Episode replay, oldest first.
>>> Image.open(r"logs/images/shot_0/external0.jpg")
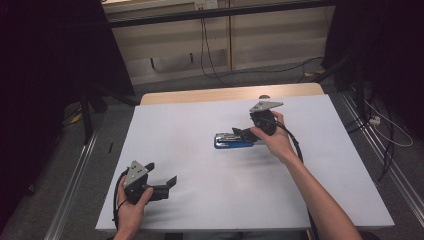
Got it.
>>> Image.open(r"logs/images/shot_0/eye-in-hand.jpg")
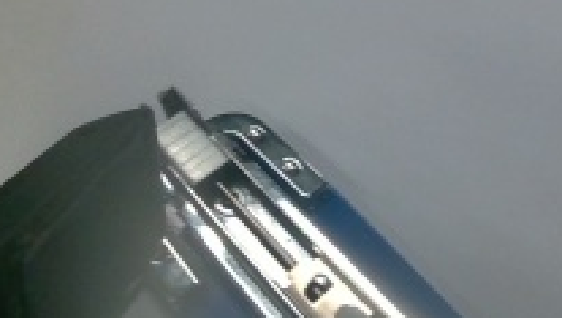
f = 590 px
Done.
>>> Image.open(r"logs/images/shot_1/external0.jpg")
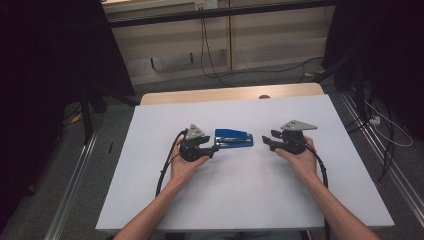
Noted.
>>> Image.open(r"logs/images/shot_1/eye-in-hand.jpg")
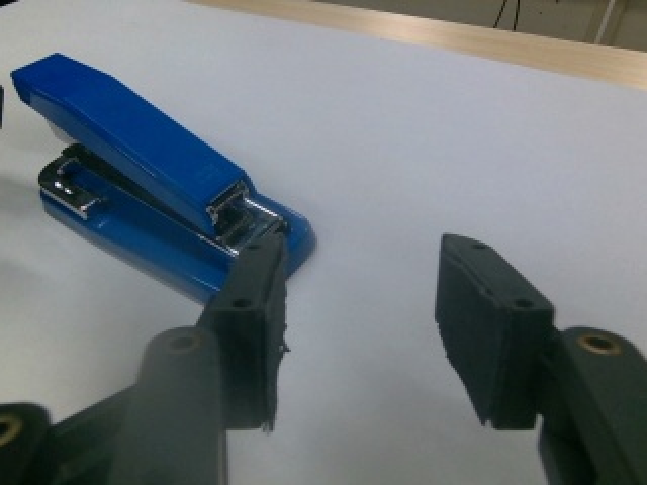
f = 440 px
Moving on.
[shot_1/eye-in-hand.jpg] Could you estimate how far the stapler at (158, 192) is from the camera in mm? Maybe 157mm.
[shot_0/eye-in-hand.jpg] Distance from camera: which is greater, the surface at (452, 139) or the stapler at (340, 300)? The surface at (452, 139), by depth.
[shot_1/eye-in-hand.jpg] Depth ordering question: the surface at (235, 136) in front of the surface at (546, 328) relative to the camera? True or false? false
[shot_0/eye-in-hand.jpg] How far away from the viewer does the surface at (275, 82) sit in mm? 223mm.
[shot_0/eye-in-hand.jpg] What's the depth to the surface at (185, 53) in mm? Roughly 240mm from the viewpoint.
